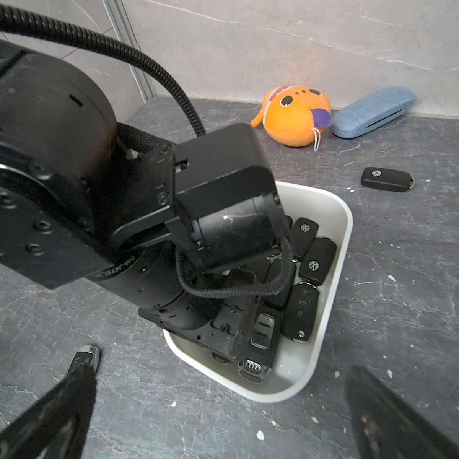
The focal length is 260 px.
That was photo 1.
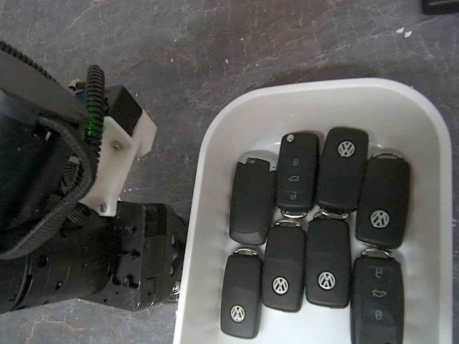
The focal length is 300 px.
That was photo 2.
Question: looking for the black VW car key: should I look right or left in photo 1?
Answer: Right.

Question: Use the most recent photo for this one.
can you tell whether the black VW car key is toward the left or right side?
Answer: Right.

